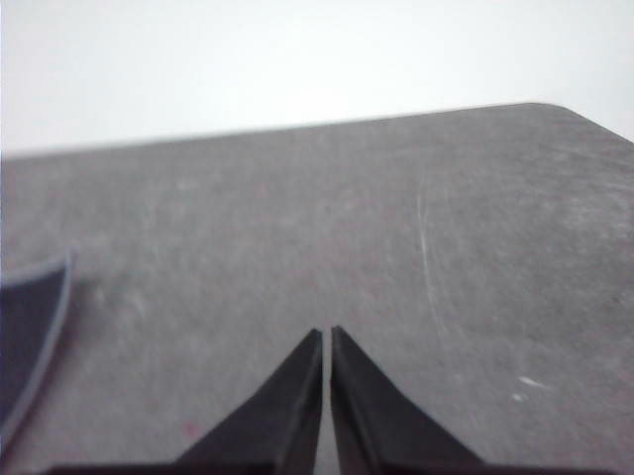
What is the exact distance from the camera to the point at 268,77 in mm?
685

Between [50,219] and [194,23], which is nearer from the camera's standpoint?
[50,219]

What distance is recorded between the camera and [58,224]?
0.487 metres

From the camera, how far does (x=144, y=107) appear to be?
697 millimetres

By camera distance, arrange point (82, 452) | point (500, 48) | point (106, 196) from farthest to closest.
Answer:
point (500, 48) > point (106, 196) > point (82, 452)

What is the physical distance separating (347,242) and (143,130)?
47.0 centimetres

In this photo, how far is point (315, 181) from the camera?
1.734 feet

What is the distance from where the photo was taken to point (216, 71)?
26.66 inches

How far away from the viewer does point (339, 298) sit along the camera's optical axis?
1.110 ft

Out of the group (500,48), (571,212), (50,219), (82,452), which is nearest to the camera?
(82,452)

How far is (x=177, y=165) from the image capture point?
2.001 ft

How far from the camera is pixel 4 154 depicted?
717 mm

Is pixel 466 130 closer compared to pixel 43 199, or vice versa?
pixel 43 199

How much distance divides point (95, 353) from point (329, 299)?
16.6 cm

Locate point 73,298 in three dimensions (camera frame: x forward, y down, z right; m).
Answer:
(0.366, 0.051, -0.205)

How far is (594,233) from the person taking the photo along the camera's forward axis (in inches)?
15.17

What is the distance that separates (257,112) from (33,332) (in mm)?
474

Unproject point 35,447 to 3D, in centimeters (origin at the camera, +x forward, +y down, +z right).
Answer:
(24.8, 11.7, -16.1)

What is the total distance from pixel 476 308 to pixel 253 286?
0.560 feet

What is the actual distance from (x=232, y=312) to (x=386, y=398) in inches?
10.36

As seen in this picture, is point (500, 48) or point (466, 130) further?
point (500, 48)

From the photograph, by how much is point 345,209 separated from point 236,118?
33.8cm

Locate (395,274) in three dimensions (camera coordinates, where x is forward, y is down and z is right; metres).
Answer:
(0.358, 0.031, 0.056)
